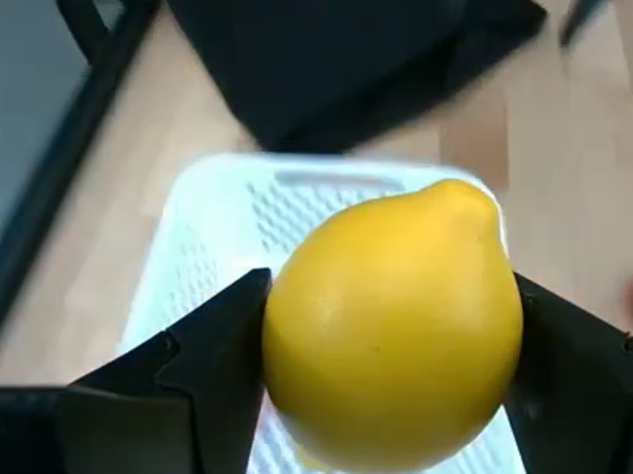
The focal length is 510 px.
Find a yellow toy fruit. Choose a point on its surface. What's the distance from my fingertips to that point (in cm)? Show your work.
Where the fingertips would meet: pixel (382, 292), depth ≈ 11.0 cm
Yellow toy fruit: pixel (395, 316), depth ≈ 7.4 cm
Forward = object depth − fingertip depth = 7.4 − 11.0 = -3.6 cm
Right of the fingertips ≈ -0.1 cm
Down from the fingertips ≈ -0.3 cm
Total distance = √(forward² + right² + down²) = √((-3.6)² + (-0.1)² + (-0.3)²) = 3.6 cm
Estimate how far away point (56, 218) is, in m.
0.32
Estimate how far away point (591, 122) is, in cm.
35.7
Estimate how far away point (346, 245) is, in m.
0.08
